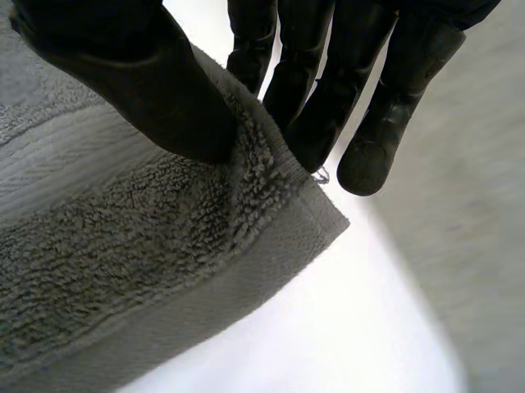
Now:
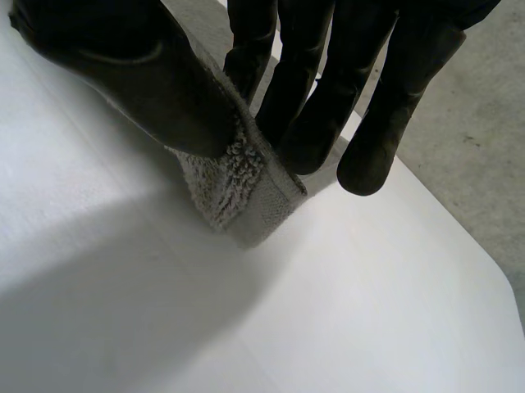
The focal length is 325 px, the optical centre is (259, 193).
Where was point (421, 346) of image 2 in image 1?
out of view
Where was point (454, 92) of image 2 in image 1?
[451, 178]
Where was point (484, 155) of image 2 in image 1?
[468, 250]
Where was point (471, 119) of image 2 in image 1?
[462, 210]
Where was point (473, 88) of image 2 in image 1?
[471, 180]
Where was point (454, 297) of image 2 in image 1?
out of view
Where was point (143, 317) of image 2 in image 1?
out of view
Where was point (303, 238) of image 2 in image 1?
[205, 346]
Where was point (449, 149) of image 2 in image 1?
[435, 233]
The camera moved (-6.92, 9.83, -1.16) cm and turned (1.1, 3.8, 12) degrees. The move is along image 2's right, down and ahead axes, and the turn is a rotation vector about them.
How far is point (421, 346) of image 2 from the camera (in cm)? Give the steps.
Same point in image 1: out of view, so can't triangulate
Estimated depth ≈ 27.2 cm
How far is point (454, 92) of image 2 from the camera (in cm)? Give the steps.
Same point in image 1: (451, 178)
Lens distortion: small
Without the rotation = (451, 178) rotated by (-1.1, -3.8, -12) degrees = (417, 149)
Parallax in y = 149 - 92 = 57 px
Pixels from centre = 149 - 193 = -44 px
Depth = (focal length · move down - pixels from centre · move ahead) / parallax = (325 · 9.83 - (-44) · (-1.16)) / 57 = (3194.75 - 51.04) / 57 = 3143.71 / 57 = 55.2 cm
